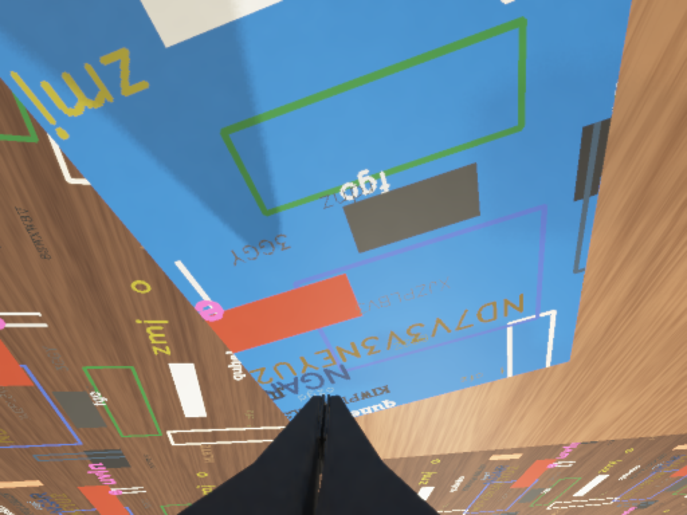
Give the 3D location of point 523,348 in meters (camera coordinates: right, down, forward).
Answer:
(0.080, 0.040, 0.144)

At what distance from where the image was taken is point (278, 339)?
126 mm

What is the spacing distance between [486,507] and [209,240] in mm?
374

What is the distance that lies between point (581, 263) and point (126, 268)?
167 millimetres

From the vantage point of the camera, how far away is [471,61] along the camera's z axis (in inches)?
3.02

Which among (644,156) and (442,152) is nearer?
(442,152)

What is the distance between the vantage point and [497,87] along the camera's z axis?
81 mm

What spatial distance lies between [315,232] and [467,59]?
0.059 metres

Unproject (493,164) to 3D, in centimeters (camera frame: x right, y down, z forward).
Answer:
(4.3, -2.7, 9.2)

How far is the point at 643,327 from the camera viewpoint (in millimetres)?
169

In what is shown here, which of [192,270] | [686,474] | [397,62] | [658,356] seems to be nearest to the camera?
[397,62]

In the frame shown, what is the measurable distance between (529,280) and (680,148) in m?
0.067

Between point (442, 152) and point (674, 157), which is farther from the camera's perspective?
point (674, 157)

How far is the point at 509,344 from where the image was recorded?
0.141 meters

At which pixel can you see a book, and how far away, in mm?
[344,172], 90 mm

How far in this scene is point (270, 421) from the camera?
190 mm

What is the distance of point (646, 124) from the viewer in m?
0.105

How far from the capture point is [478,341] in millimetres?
138
